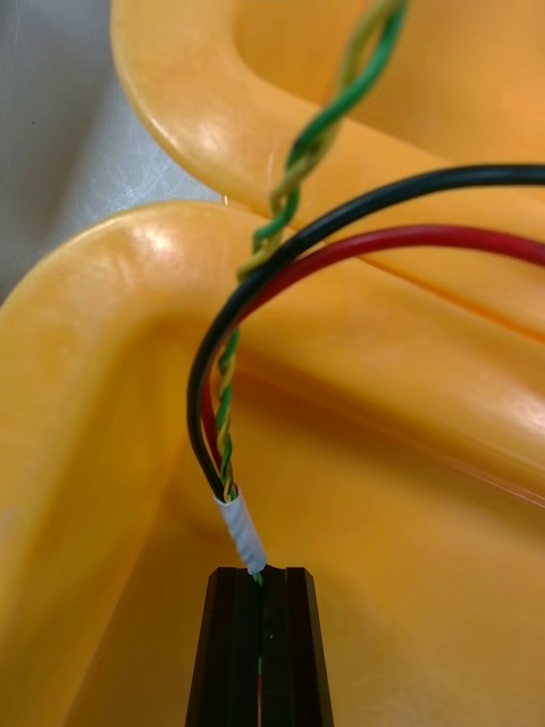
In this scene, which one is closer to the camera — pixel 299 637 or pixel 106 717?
pixel 299 637

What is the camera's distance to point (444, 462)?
0.116 m

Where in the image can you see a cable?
[243,525]

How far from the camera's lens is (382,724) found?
11.4 cm

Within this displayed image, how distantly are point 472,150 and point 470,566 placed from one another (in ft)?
0.358

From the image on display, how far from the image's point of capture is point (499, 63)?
0.118 meters

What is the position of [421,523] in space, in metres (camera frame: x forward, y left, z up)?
(0.116, -0.041, -0.042)

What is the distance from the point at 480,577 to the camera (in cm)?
11.5

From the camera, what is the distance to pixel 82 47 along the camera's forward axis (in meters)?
0.125

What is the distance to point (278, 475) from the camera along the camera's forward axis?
0.385ft

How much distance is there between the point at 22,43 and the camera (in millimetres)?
126

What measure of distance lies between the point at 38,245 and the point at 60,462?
9.1 cm

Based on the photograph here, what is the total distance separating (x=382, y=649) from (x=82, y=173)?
0.496 ft

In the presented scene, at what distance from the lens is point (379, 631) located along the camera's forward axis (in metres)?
0.115

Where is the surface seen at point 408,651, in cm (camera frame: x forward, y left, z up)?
(11.5, -3.8, -7.5)

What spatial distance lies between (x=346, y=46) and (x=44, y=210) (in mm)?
94
